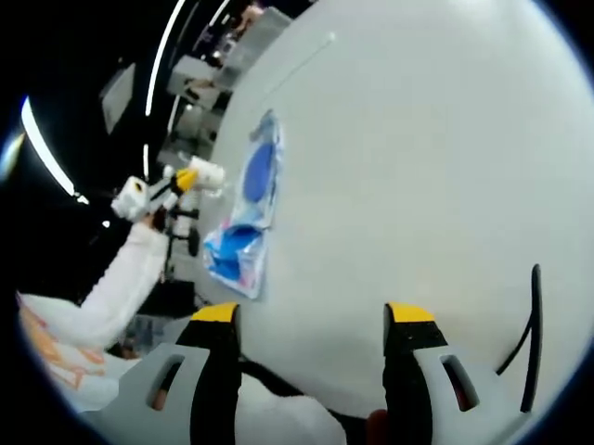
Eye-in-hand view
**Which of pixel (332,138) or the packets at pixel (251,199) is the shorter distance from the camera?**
Pixel (332,138)

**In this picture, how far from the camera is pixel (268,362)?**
22.3 centimeters

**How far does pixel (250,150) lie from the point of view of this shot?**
37.2 centimeters

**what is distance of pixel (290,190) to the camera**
25.4 centimeters

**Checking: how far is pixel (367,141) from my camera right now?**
17.5 centimeters

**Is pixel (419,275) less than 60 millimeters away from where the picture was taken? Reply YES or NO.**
NO

